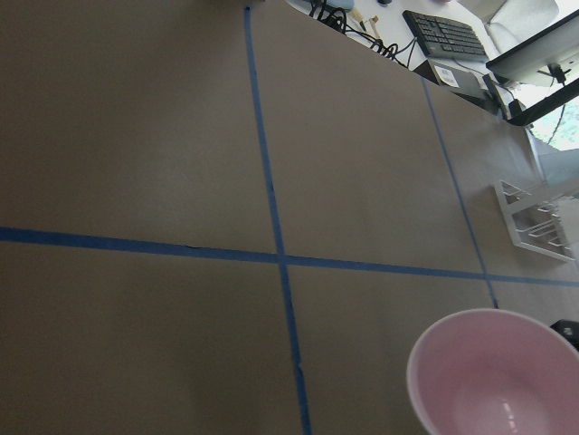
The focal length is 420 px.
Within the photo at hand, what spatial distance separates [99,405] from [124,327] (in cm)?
5.5

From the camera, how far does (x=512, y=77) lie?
3.449 ft

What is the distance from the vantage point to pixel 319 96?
58.0 centimetres

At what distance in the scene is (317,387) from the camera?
1.295 ft

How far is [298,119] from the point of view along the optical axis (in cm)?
53.2

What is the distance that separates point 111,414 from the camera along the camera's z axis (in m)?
0.288

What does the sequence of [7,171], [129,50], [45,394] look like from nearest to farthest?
[45,394]
[7,171]
[129,50]

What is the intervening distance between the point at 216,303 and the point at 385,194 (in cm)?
31.3

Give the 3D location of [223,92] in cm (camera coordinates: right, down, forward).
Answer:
(-7.4, -14.2, 47.2)

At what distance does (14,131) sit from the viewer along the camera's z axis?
32.1cm

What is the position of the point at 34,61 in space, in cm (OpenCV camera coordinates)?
(-21.4, -13.3, 35.2)

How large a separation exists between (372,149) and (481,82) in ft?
2.838

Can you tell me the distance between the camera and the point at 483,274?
659 mm

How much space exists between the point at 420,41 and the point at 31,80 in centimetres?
103.6

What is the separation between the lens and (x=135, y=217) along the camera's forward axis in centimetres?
35.3

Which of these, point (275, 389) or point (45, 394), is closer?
point (45, 394)

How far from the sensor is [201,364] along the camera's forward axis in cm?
33.8

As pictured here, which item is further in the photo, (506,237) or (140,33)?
(506,237)

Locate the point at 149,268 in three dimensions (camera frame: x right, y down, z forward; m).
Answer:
(-0.114, 0.040, 0.343)

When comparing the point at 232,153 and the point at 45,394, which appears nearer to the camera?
the point at 45,394

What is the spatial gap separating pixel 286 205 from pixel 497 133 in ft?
2.254

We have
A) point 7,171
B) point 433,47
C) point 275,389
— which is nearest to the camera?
point 7,171

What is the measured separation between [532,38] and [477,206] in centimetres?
45.9
